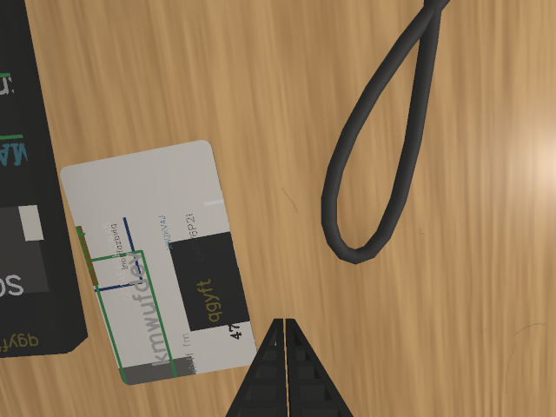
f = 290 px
Tell me if the card at (x=162, y=261) is beyond 23 centimeters from the camera. Return a boolean.
Answer:
false
How far is the spot at pixel (x=43, y=87) from where the picture was taken? A rough figure will do.
Answer:
10 centimeters or so.
Please report the distance between the lens and the spot at pixel (x=136, y=360). A rough figure will do.
Answer:
It's roughly 11 centimeters from the lens.
